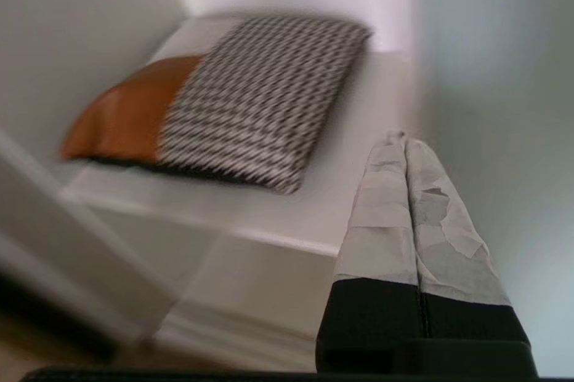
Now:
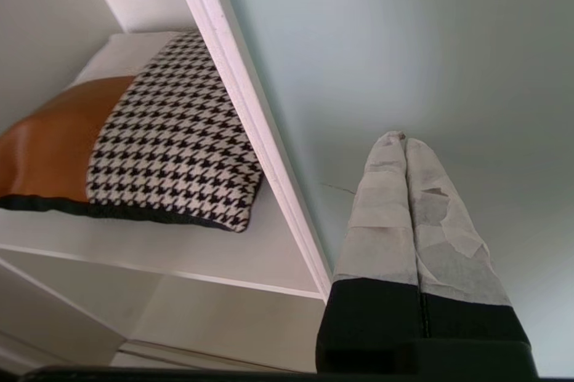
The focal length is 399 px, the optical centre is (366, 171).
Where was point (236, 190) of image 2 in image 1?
[290, 155]
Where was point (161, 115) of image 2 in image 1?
[226, 88]
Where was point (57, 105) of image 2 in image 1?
[140, 77]
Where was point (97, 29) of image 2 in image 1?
[171, 16]
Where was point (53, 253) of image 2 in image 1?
[130, 205]
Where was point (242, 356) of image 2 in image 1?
[282, 321]
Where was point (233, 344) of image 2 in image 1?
[275, 310]
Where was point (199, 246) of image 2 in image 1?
[253, 206]
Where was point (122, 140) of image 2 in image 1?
[191, 110]
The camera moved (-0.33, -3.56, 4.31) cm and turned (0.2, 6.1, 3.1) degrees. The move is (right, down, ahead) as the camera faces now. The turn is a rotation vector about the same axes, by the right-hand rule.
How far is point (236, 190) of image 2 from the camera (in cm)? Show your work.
Same point in image 1: (290, 155)
Lens distortion: small
With the camera's turn undone = (290, 155) rotated by (-0.2, -6.1, -3.1) degrees = (244, 161)
Disparity in y = 161 - 190 = -29 px
Pixels from centre = 161 - 171 = -10 px
Depth = (focal length × move down - pixels from centre × move ahead) / disparity = (399 × (-3.56) - (-10) × 4.31) / (-29) = (-1420.44 - (-43.1)) / (-29) = -1377.34 / (-29) = 47.5 cm
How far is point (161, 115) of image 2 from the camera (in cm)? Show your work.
Same point in image 1: (226, 88)
Lens distortion: small
With the camera's turn undone = (226, 88) rotated by (-0.2, -6.1, -3.1) degrees = (172, 95)
Disparity in y = 95 - 115 = -20 px
Pixels from centre = 95 - 171 = -76 px
Depth = (focal length × move down - pixels from centre × move ahead) / disparity = (399 × (-3.56) - (-76) × 4.31) / (-20) = (-1420.44 - (-327.56)) / (-20) = -1092.88 / (-20) = 54.6 cm
